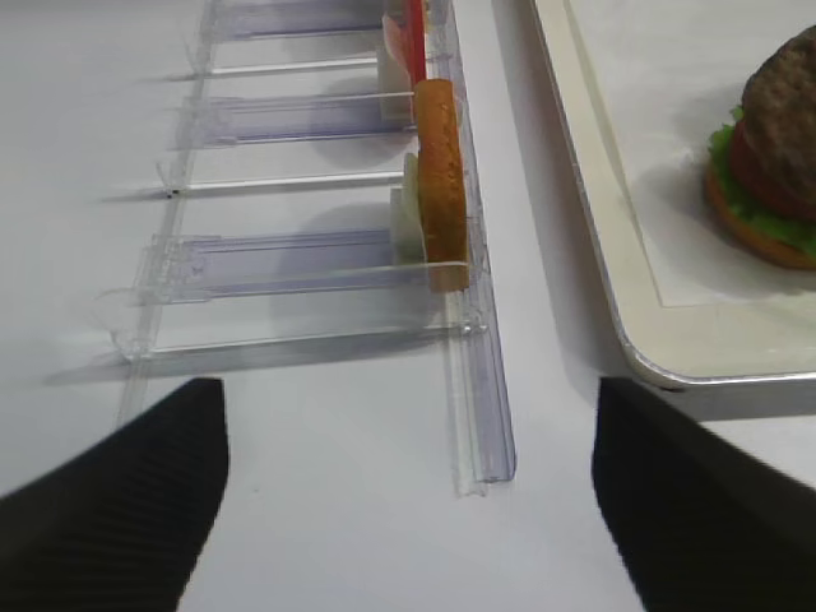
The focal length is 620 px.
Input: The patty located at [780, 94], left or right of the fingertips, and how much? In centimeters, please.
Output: Right by 19.7 cm
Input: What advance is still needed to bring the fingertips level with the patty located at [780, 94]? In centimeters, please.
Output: About 23.9 cm
